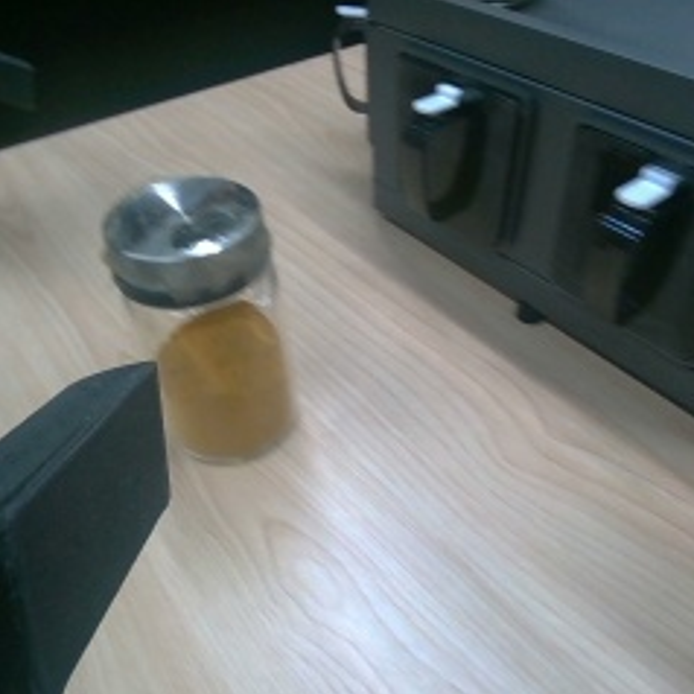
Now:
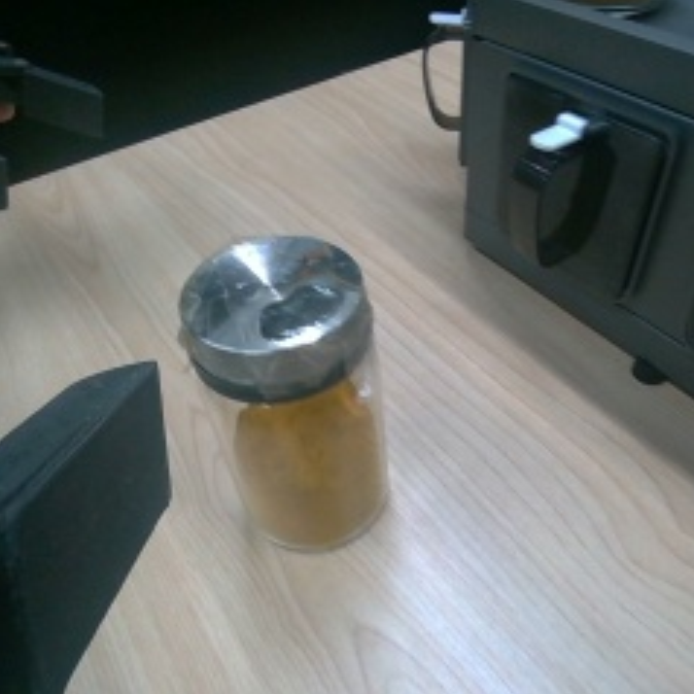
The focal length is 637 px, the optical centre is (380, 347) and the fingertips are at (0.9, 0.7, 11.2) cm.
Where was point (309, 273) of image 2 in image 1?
[215, 203]
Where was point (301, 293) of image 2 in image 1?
[208, 218]
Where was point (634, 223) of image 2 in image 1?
[503, 178]
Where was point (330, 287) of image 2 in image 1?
[233, 212]
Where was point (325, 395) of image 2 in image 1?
[230, 301]
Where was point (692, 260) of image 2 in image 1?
[551, 208]
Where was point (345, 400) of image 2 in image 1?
[250, 313]
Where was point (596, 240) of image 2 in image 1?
[478, 199]
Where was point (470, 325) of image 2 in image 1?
[377, 280]
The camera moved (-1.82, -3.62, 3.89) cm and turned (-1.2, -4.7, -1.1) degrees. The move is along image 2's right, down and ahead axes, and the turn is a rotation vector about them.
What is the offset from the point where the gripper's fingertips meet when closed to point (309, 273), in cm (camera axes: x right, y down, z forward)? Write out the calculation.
Same point in image 1: (215, 203)
Lens distortion: small
Corrected for the turn = (215, 203) rotated by (1.2, 4.7, 1.1) degrees = (272, 189)
Disparity in y = 189 - 273 = -84 px
Pixels from centre = 189 - 347 = -158 px
Depth = (focal length * move down - pixels from centre * move ahead) / disparity = (637 * (-3.62) - (-158) * 3.89) / (-84) = (-2305.94 - (-614.62)) / (-84) = -1691.32 / (-84) = 20.1 cm
Right of the camera = (x - centre x) * depth / focal length = (309 - 380) * 20.1 / 637 = -2.2 cm
Down from the camera = (y - centre y) * depth / focal length = (273 - 347) * 20.1 / 637 = -2.3 cm
Offset = (right, down, depth) - fingertips = (-2.2, -2.3, 20.1) - (0.9, 0.7, 11.2) = (-3.1, -3.0, 8.9) cm
Is that point where the fingertips would close? no
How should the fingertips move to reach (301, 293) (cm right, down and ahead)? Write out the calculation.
Same point in image 1: (208, 218)
Lens distortion: small
Corrected for the turn = (208, 218) rotated by (1.2, 4.7, 1.1) degrees = (265, 204)
Disparity in y = 204 - 293 = -89 px
Pixels from centre = 204 - 347 = -143 px
Depth = (focal length * move down - pixels from centre * move ahead) / disparity = (637 * (-3.62) - (-143) * 3.89) / (-89) = (-2305.94 - (-556.27)) / (-89) = -1749.67 / (-89) = 19.7 cm
Right of the camera = (x - centre x) * depth / focal length = (301 - 380) * 19.7 / 637 = -2.4 cm
Down from the camera = (y - centre y) * depth / focal length = (293 - 347) * 19.7 / 637 = -1.7 cm
Offset = (right, down, depth) - fingertips = (-2.4, -1.7, 19.7) - (0.9, 0.7, 11.2) = (-3.3, -2.4, 8.5) cm
Is that point where the fingertips would close? no
